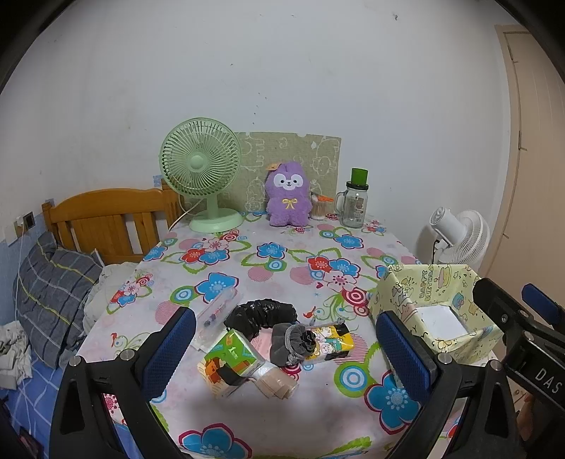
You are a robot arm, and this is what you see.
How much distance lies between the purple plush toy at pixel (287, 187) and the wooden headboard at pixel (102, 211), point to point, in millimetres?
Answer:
780 mm.
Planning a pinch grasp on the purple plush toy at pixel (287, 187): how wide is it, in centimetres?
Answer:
13.1 cm.
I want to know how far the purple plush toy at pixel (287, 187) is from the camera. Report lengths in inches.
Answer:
25.1 in.
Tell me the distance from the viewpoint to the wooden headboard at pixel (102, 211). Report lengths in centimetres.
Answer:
67.3 cm.
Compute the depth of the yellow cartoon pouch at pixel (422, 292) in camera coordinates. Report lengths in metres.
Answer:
0.309 m.
